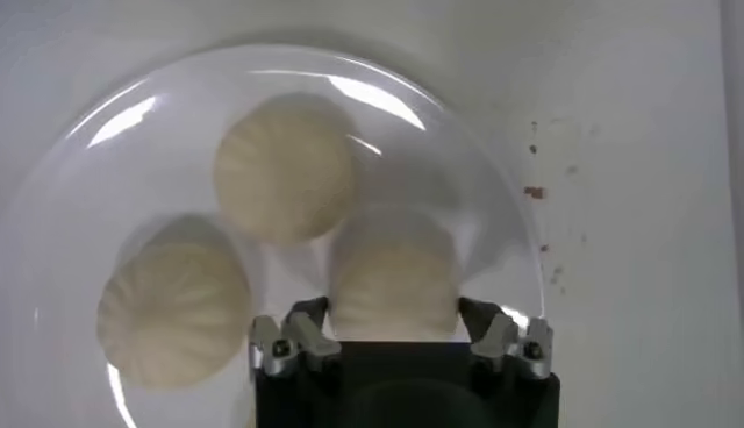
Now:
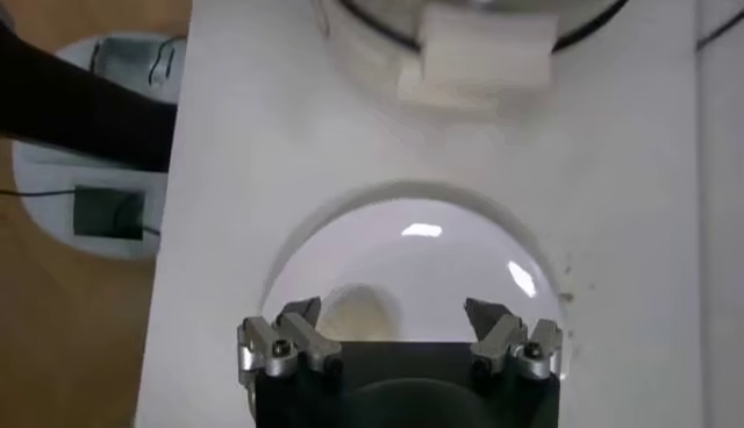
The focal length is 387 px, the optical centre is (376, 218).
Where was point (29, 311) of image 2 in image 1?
out of view
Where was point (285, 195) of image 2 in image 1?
[36, 74]
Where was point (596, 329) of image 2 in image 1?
[583, 236]
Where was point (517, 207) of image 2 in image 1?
[443, 56]
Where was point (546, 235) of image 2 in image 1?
[494, 97]
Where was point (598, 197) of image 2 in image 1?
[569, 28]
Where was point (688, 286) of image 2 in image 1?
[712, 154]
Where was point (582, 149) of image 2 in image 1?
out of view
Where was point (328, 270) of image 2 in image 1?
[124, 191]
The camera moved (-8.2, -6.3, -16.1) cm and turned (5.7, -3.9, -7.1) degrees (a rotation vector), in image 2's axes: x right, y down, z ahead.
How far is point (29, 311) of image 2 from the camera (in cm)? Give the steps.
Match in image 1: out of view, so can't triangulate
Depth by eye: about 105.8 cm
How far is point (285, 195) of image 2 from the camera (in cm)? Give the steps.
Match in image 1: (36, 74)
Lens distortion: small
Without the rotation = (36, 74) rotated by (-5.7, 3.9, 7.1) degrees = (107, 87)
Shift in x = 107 - 285 = -178 px
Pixels from centre = 107 - 376 = -269 px
Depth = (focal length * move right - pixels from centre * move ahead) / shift = (387 * (-8.2) - (-269) * (-16.1)) / (-178) = (-3173.4 - 4330.9) / (-178) = -7504.3 / (-178) = 42.2 cm
